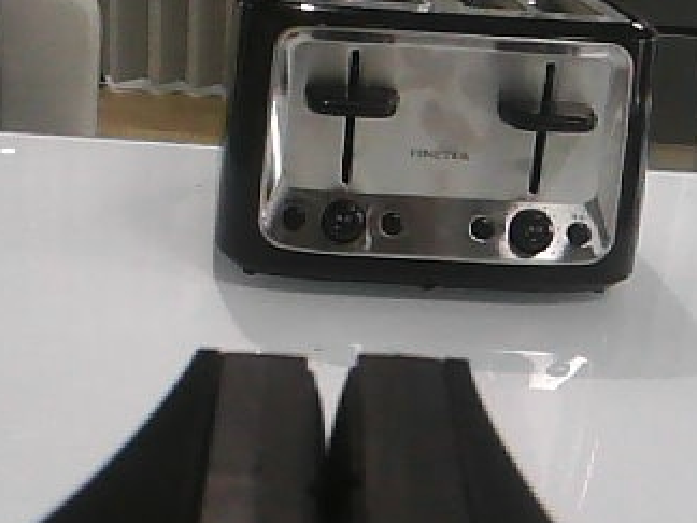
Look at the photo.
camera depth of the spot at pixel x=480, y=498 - 0.092m.
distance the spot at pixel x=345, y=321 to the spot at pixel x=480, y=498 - 0.522m.
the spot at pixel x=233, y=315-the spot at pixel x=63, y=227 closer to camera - The spot at pixel x=233, y=315.
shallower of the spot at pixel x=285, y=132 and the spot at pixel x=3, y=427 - The spot at pixel x=3, y=427.
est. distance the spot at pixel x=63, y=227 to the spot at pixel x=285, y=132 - 0.194m.
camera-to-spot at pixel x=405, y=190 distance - 0.637m.
